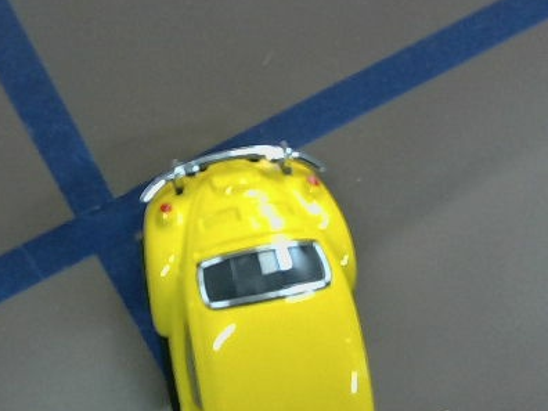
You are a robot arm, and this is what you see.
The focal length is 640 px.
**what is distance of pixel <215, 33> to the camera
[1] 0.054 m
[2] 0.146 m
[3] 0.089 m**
[2] 0.146 m

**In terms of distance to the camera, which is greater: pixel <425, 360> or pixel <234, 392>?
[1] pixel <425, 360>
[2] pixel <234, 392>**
[1] pixel <425, 360>

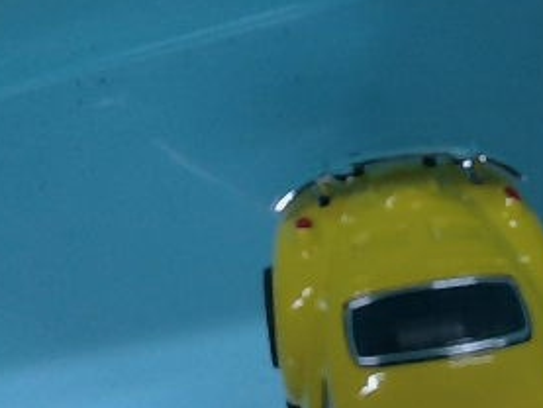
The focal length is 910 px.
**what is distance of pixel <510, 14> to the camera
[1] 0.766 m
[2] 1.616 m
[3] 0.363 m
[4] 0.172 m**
[4] 0.172 m

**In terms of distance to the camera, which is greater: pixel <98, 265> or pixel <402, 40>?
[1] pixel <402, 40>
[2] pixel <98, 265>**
[2] pixel <98, 265>

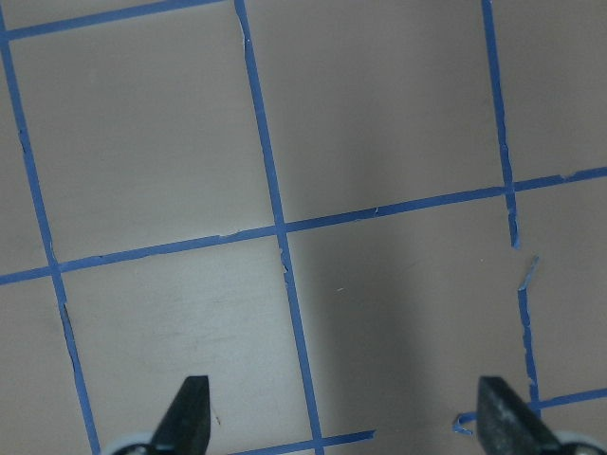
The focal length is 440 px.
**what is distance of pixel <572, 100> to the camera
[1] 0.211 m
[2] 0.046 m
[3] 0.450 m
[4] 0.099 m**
[3] 0.450 m

